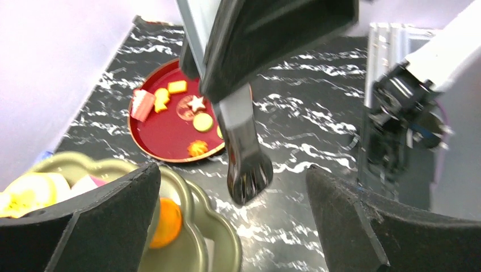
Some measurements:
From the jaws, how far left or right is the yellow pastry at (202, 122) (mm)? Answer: 74 mm left
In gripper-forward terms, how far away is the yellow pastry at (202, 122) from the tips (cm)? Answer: 31.0 cm
